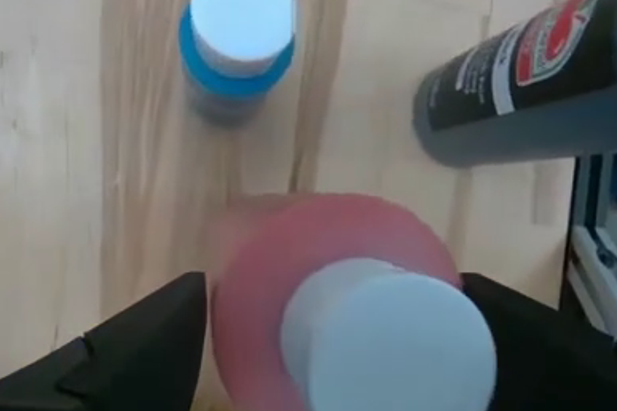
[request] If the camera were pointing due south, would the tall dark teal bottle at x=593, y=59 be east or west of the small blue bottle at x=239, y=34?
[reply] west
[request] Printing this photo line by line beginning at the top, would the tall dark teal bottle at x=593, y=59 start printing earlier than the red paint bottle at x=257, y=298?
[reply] yes
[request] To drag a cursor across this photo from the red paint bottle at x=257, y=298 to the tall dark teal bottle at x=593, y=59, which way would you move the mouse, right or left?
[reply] right
